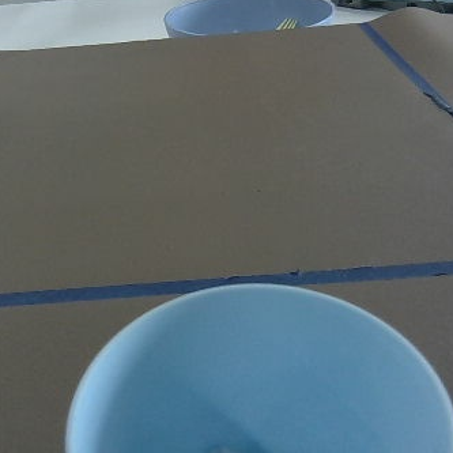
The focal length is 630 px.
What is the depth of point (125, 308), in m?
0.288
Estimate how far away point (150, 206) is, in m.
0.365
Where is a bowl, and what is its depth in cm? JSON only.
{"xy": [284, 377], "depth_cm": 19.2}
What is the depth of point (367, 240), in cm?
32.0
